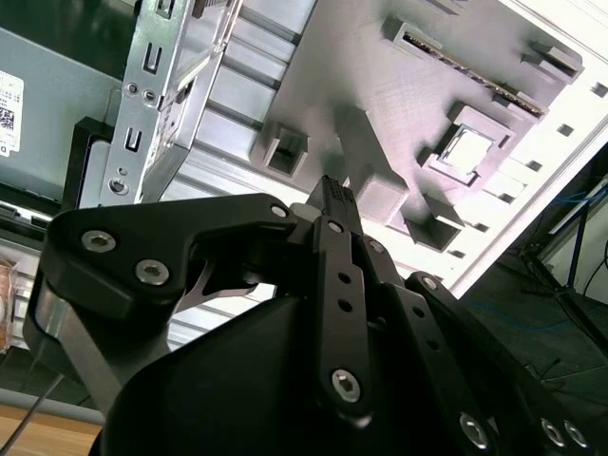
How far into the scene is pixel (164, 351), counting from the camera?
0.074 meters
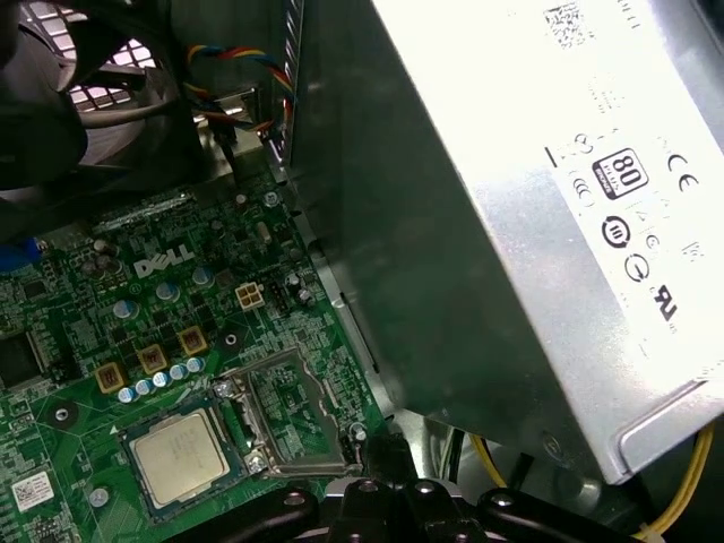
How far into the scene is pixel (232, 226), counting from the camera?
0.218 meters
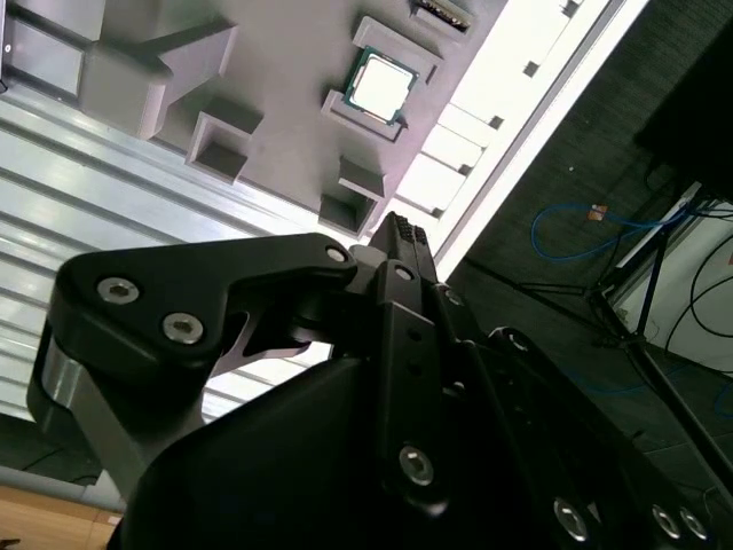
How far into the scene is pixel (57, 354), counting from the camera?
0.075 meters
